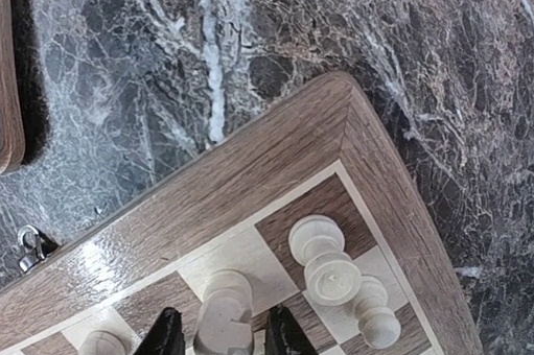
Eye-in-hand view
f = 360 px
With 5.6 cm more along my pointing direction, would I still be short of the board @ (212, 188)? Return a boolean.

false

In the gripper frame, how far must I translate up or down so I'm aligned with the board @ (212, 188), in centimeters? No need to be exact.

up by 3 cm

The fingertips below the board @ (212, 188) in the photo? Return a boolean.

true

